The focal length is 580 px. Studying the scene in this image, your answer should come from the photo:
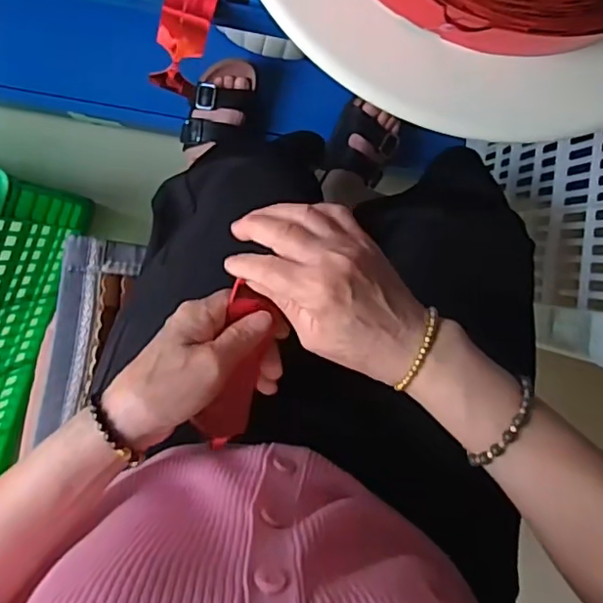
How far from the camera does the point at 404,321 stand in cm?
35.6

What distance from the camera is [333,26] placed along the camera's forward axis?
369 mm

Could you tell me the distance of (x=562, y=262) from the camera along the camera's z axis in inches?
26.62

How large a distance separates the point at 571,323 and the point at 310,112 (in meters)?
0.467

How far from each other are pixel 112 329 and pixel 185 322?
192 mm

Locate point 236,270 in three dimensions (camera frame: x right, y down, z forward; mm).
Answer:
(-42, -25, 374)

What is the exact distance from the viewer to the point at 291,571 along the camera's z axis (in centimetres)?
27.5

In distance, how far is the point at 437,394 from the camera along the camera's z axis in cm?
36.0

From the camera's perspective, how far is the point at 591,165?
621 millimetres

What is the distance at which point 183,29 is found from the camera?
401mm

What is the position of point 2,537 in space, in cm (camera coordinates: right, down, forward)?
(-15.8, 11.6, 33.2)

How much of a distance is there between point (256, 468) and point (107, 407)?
0.094 metres

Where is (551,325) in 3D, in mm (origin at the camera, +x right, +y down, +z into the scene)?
(281, 15, 685)

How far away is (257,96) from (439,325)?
604mm

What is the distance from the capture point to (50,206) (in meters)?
0.779

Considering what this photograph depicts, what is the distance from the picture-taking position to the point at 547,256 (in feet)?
2.270
